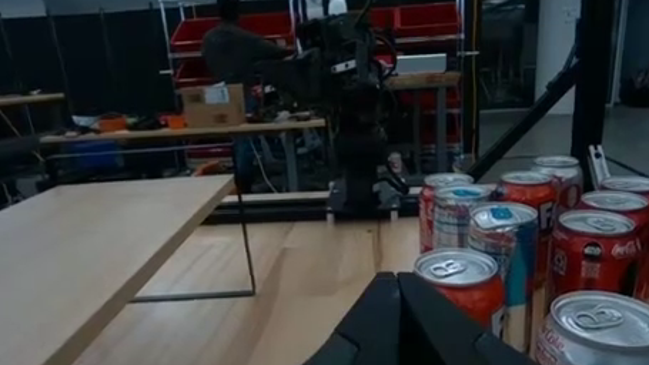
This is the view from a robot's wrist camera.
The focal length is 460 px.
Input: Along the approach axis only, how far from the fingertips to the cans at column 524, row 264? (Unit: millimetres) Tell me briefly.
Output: Looks like 229 mm.
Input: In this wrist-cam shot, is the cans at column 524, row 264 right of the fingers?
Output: yes
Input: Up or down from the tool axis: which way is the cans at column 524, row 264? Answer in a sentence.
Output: The gripper should go down.
